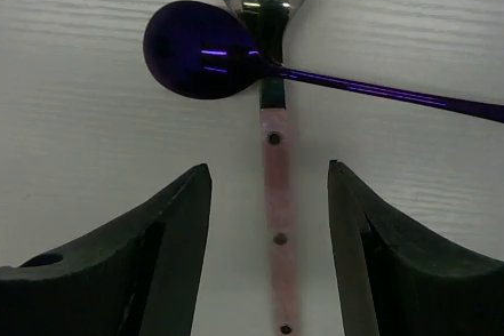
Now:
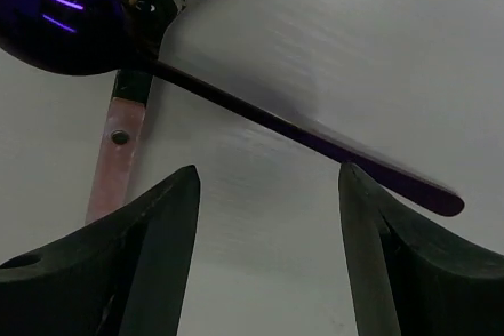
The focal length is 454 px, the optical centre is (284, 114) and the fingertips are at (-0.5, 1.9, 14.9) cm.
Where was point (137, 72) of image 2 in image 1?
[271, 81]
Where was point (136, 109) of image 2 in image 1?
[280, 112]
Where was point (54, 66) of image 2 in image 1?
[217, 97]
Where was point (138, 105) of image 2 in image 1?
[280, 109]
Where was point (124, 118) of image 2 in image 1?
[272, 121]
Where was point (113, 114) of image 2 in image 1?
[264, 121]
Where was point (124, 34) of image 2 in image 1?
[257, 59]
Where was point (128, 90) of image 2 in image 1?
[270, 99]
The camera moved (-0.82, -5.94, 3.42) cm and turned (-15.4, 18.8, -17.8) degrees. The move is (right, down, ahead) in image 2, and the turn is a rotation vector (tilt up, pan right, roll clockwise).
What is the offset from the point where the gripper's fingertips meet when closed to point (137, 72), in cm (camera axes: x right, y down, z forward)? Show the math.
In image 1: (271, 81)
Lens distortion: small
With the camera's turn undone = (271, 81) rotated by (15.4, -18.8, 17.8) degrees = (144, -81)
Parallax in y = -81 - 72 = -153 px
Pixels from centre = -81 - 114 = -195 px
Depth = (focal length * move down - pixels from centre * move ahead) / parallax = (454 * (-5.94) - (-195) * 3.42) / (-153) = (-2696.76 - (-666.9)) / (-153) = -2029.86 / (-153) = 13.3 cm
Right of the camera = (x - centre x) * depth / focal length = (137 - 284) * 13.3 / 454 = -4.3 cm
Down from the camera = (y - centre y) * depth / focal length = (72 - 114) * 13.3 / 454 = -1.2 cm
Offset = (right, down, depth) - fingertips = (-4.3, -1.2, 13.3) - (-0.5, 1.9, 14.9) = (-3.8, -3.1, -1.6) cm
Between the fingers? no
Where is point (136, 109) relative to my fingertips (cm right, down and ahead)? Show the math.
In image 1: (280, 112)
Lens distortion: small
With the camera's turn undone = (280, 112) rotated by (15.4, -18.8, 17.8) degrees = (145, -42)
Parallax in y = -42 - 109 = -151 px
Pixels from centre = -42 - 114 = -156 px
Depth = (focal length * move down - pixels from centre * move ahead) / parallax = (454 * (-5.94) - (-156) * 3.42) / (-151) = (-2696.76 - (-533.52)) / (-151) = -2163.24 / (-151) = 14.3 cm
Right of the camera = (x - centre x) * depth / focal length = (136 - 284) * 14.3 / 454 = -4.7 cm
Down from the camera = (y - centre y) * depth / focal length = (109 - 114) * 14.3 / 454 = -0.2 cm
Offset = (right, down, depth) - fingertips = (-4.7, -0.2, 14.3) - (-0.5, 1.9, 14.9) = (-4.2, -2.1, -0.6) cm
Between the fingers? maybe
